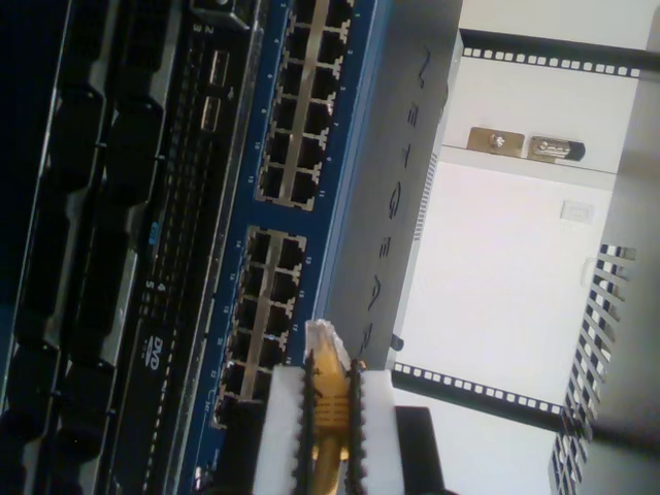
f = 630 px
Q: Is it the blue network switch at x=361, y=175 or point x=489, y=77 that's farther from the camera?
A: Point x=489, y=77.
Q: Can you tell me which is farther away, point x=57, y=177 or point x=590, y=134?
A: Point x=590, y=134.
Q: Which is nearer to the camera, would you say: point x=251, y=171 or point x=388, y=328?
A: Point x=251, y=171.
Q: For this photo, is point x=616, y=424 or point x=521, y=319 closer to the camera?
A: Point x=616, y=424.
